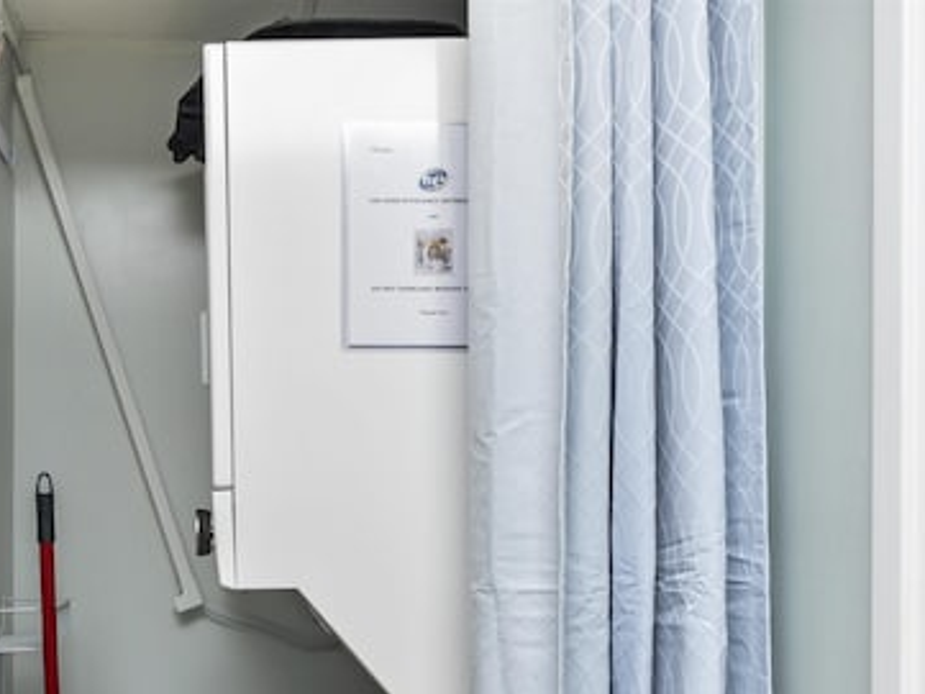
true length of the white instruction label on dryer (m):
0.26
